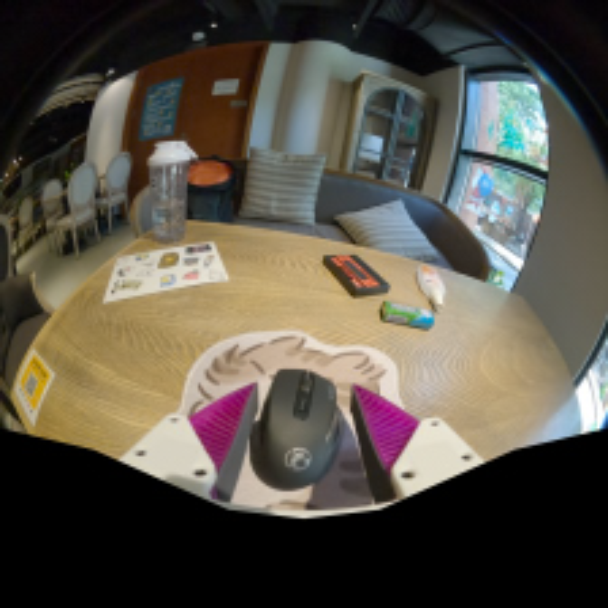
Q: Distance from camera: which is greater, the spot at pixel (x=316, y=367) or the spot at pixel (x=397, y=340)?
A: the spot at pixel (x=397, y=340)
Q: If you measured from the camera, would the spot at pixel (x=438, y=261) or the spot at pixel (x=327, y=498) be closer?
A: the spot at pixel (x=327, y=498)
Q: How far into the scene is the spot at pixel (x=424, y=188), counting from the camera? (Unit: millimeters)
A: about 2009 millimeters
Q: In this image, is the spot at pixel (x=424, y=343) over 210 millimeters away from the camera?
A: yes
